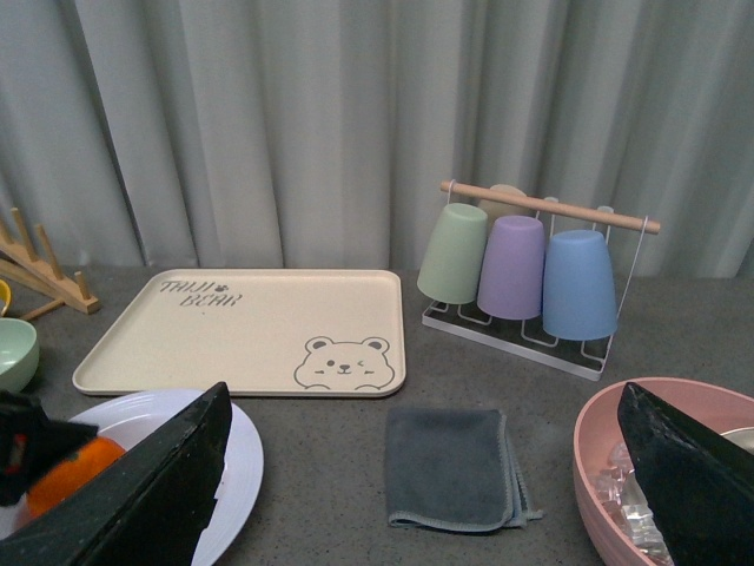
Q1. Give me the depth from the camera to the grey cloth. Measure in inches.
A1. 17 inches

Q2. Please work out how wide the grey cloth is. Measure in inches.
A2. 5 inches

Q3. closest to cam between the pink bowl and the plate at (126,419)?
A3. The pink bowl

